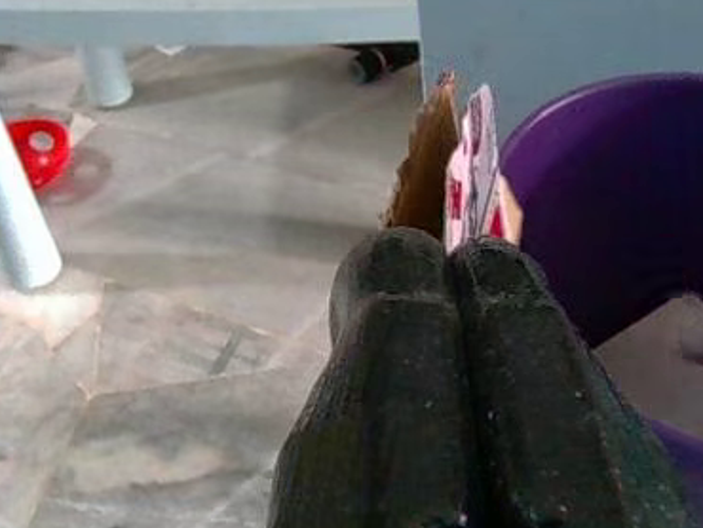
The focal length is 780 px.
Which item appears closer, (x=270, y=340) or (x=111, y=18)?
(x=111, y=18)

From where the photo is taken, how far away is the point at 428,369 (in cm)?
6.5

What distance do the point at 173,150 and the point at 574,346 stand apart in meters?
1.34

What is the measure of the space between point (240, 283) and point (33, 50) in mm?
780

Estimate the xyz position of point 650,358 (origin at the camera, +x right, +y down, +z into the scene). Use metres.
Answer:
(0.232, 0.072, 0.596)

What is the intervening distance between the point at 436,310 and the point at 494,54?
536mm

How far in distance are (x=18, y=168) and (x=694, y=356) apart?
84.4cm

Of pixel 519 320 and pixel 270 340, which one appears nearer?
pixel 519 320

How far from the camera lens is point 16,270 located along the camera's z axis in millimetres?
1107

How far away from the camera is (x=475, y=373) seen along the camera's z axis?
6.7 cm

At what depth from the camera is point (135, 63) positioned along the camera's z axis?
152.6 cm

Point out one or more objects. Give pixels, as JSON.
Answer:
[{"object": "wrapper", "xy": [468, 162]}]

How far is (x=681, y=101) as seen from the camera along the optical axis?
1.593 ft

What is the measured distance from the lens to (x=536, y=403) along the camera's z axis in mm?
62

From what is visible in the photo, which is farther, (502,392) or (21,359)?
(21,359)

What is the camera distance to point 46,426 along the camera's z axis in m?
1.01

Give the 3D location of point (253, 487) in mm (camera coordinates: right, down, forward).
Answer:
(-116, 265, 949)

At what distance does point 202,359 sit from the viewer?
1067mm
